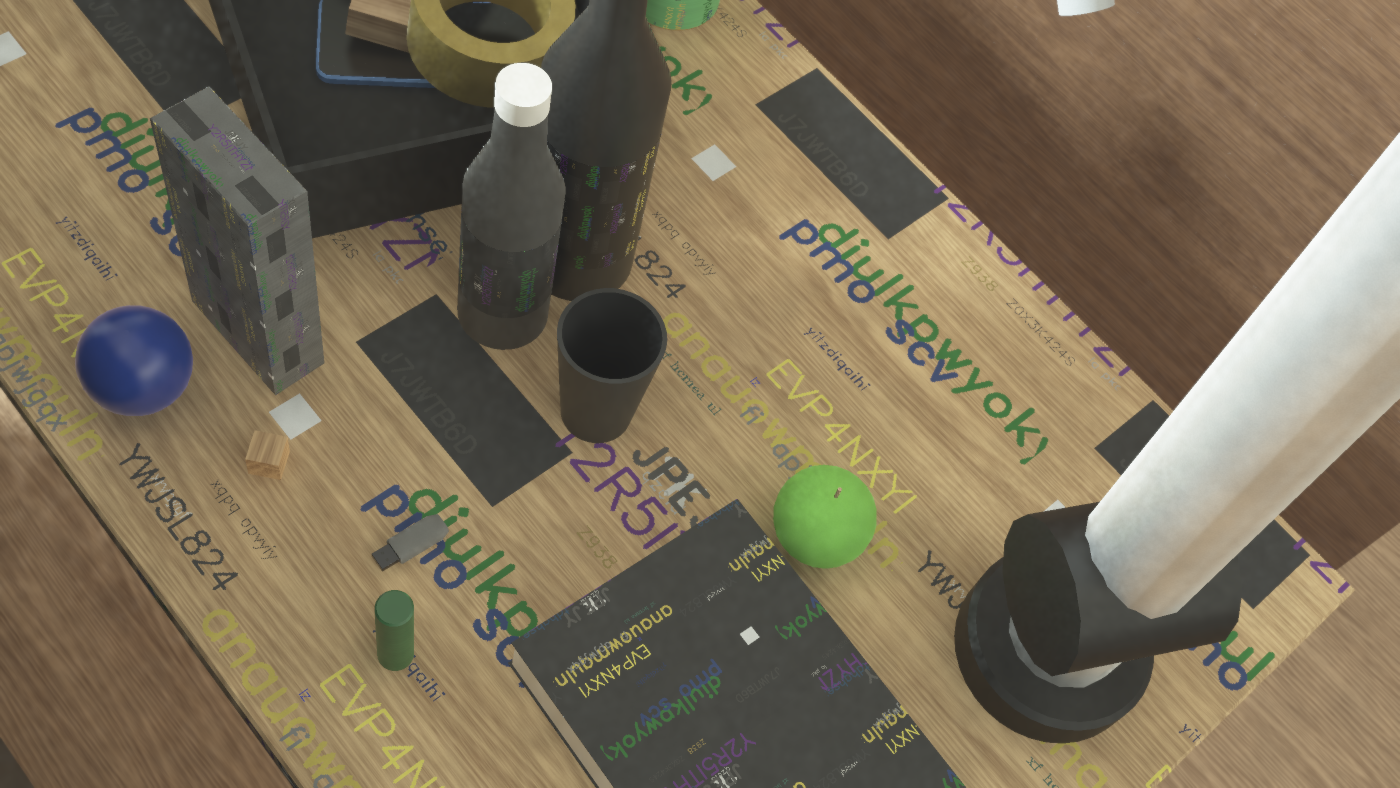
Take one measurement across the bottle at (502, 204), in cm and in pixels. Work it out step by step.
True size ≈ 5.8 cm
Edge pixels: (462, 199), (562, 213)
Size in the image = √((562 − 462)² + (213 − 199)²) = 101 px
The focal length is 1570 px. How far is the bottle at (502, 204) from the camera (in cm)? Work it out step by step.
Distance from the camera = focal length × true size / size in the image = 1570 × 5.8 / 101 = 90.2 cm
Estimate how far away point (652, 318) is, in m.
0.945
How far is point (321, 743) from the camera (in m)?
0.885
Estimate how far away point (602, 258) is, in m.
1.010
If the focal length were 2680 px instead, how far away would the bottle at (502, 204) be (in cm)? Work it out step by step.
Distance from the camera = focal length × true size / size in the image = 2680 × 5.8 / 101 = 153.9 cm
